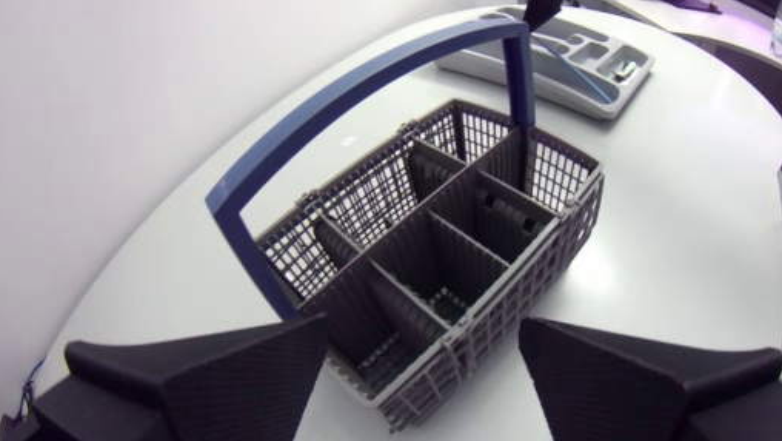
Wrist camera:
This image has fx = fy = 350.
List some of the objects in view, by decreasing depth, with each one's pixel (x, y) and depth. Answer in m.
- gray cutlery tray: [618, 68]; 0.516 m
- gray plastic cutlery basket: [421, 255]; 0.256 m

